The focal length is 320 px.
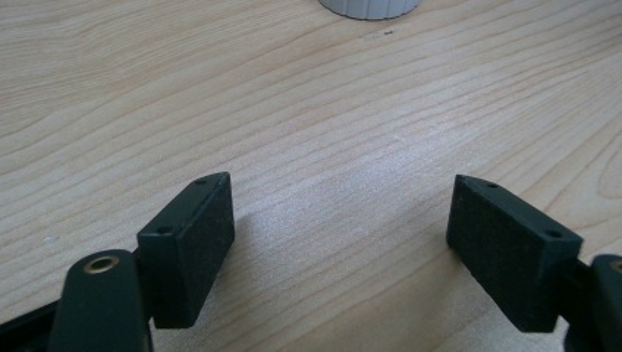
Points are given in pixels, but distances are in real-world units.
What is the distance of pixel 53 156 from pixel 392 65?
0.148 m

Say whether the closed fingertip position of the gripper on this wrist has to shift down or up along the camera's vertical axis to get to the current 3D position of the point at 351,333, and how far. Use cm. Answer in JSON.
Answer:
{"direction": "down", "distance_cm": 4.1}

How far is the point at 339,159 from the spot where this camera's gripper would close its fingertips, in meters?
0.021

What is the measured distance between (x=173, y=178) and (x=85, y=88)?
2.69 inches

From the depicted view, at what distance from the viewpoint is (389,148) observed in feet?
0.430

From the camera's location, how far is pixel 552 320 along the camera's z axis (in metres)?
0.070

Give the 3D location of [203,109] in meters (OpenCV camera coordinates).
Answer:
(-0.048, -0.030, 0.140)

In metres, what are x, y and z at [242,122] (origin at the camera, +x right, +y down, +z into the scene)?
(-0.030, -0.023, 0.137)

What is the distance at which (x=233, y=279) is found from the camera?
9.2 cm

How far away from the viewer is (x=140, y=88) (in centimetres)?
14.5

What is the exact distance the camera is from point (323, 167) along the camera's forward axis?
0.126m

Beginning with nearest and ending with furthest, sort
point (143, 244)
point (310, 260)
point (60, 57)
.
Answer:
point (143, 244) → point (310, 260) → point (60, 57)

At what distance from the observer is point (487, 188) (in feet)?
0.292

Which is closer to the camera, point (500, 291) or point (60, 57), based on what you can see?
point (500, 291)

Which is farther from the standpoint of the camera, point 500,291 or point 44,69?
point 44,69

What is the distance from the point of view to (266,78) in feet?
0.487

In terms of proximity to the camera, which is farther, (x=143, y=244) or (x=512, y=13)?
(x=512, y=13)

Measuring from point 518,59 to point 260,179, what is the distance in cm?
14.0

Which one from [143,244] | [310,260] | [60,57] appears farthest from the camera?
[60,57]

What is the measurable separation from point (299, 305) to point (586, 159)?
12.8cm

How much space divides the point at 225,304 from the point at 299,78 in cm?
10.2

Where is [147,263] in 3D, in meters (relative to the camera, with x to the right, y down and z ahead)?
(-0.032, 0.017, 0.061)

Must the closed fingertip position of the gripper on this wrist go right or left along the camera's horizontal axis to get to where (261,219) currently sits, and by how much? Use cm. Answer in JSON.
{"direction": "left", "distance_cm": 2.7}

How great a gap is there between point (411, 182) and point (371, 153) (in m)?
0.020

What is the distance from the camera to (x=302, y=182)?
123 millimetres

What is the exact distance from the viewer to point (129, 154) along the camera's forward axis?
12.8 centimetres

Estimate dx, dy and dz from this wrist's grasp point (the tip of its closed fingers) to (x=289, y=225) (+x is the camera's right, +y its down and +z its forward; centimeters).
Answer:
(-1.7, 1.0, 0.1)
